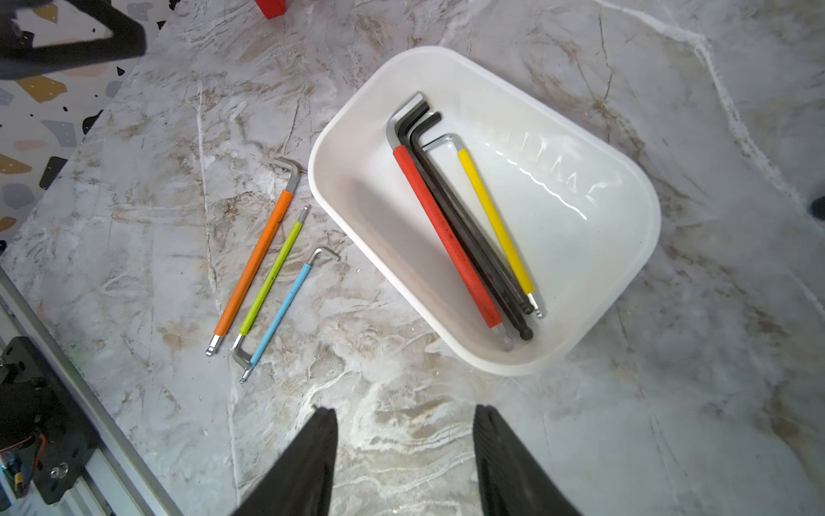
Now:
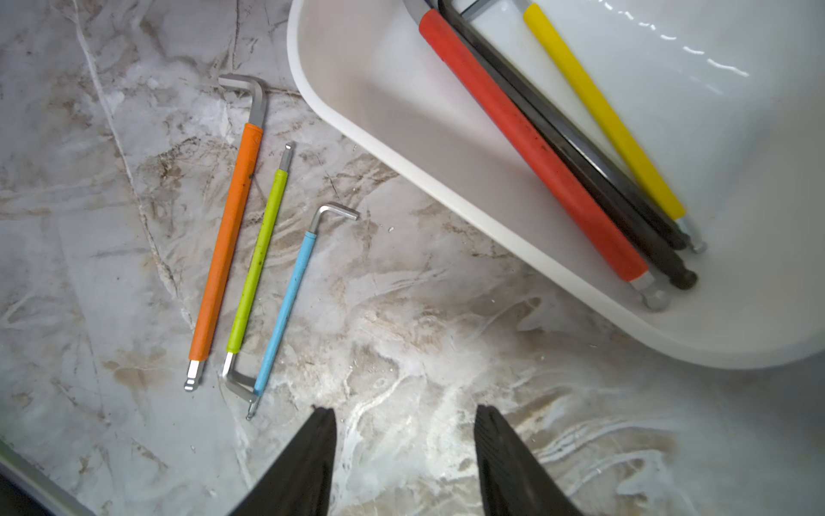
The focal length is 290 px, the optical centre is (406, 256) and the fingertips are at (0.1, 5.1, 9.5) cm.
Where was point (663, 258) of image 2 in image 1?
[516, 318]
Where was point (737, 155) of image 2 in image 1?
[570, 260]
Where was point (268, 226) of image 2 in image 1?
[282, 255]
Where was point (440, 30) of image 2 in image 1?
[404, 158]
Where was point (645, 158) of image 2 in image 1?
[514, 252]
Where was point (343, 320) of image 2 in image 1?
[316, 325]
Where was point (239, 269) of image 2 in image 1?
[258, 280]
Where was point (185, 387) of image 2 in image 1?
[206, 352]
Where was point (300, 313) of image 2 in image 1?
[290, 316]
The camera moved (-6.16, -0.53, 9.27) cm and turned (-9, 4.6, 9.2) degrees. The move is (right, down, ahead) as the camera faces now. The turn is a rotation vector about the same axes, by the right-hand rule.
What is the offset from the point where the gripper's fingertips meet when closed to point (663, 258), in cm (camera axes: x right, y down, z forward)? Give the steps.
Same point in image 1: (516, 318)
Lens distortion: small
Corrected for the turn = (516, 318) rotated by (9, -4.6, -9.2) degrees = (493, 255)
Disparity in x = 493 - 663 = -170 px
Pixels from centre = 493 - 406 = 87 px
Depth = (focal length * move right - pixels from centre * move ahead) / disparity = (290 * (-6.16) - 87 * 9.27) / (-170) = (-1786.4 - 806.49) / (-170) = -2592.89 / (-170) = 15.3 cm
Right of the camera = (x - centre x) * depth / focal length = (663 - 406) * 15.3 / 290 = 13.6 cm
Down from the camera = (y - centre y) * depth / focal length = (258 - 256) * 15.3 / 290 = 0.1 cm
Offset = (right, down, depth) - fingertips = (13.6, 0.1, 15.3) - (0.1, 5.1, 9.5) = (13.5, -5.0, 5.8) cm
Between the fingers? no
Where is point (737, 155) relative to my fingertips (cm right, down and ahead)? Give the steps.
Same point in image 1: (570, 260)
Lens distortion: small
Corrected for the turn = (570, 260) rotated by (9, -4.6, -9.2) degrees = (538, 191)
Disparity in x = 538 - 737 = -199 px
Pixels from centre = 538 - 406 = 132 px
Depth = (focal length * move right - pixels from centre * move ahead) / disparity = (290 * (-6.16) - 132 * 9.27) / (-199) = (-1786.4 - 1223.64) / (-199) = -3010.04 / (-199) = 15.1 cm
Right of the camera: about 17.3 cm
Down from the camera: about -4.9 cm
Offset = (right, down, depth) - fingertips = (17.3, -4.9, 15.1) - (0.1, 5.1, 9.5) = (17.2, -10.0, 5.6) cm
Between the fingers? no
